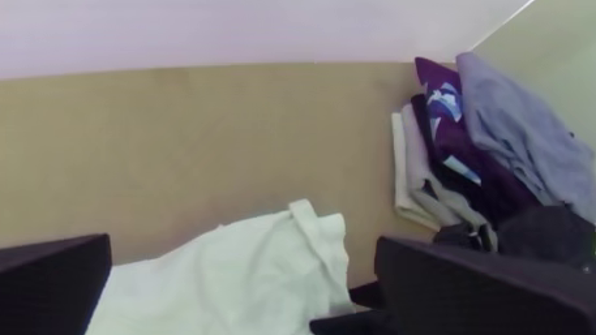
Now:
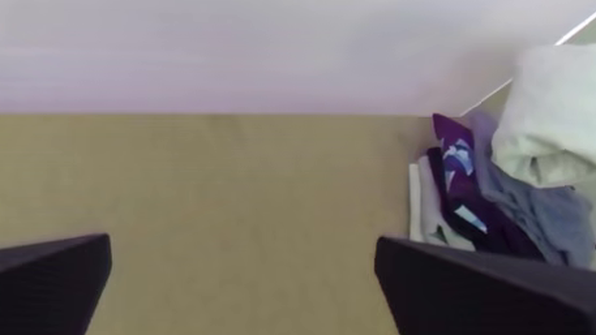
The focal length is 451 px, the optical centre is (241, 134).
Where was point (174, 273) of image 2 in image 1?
[123, 245]
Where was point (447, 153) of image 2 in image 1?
[432, 98]
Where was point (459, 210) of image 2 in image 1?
[448, 161]
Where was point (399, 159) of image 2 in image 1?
[380, 109]
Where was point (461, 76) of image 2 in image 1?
[446, 21]
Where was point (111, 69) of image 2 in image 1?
[61, 32]
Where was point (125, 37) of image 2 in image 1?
out of view
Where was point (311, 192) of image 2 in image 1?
[280, 148]
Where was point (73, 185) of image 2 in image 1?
[10, 156]
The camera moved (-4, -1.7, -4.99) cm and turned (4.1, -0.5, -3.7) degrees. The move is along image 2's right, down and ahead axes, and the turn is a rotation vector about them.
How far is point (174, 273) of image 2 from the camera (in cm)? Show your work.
In image 1: (123, 245)
Lens distortion: too large to triangulate
Estimated depth: about 41.3 cm
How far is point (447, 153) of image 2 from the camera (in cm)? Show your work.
In image 1: (432, 98)
Lens distortion: too large to triangulate
Estimated depth: about 56.8 cm
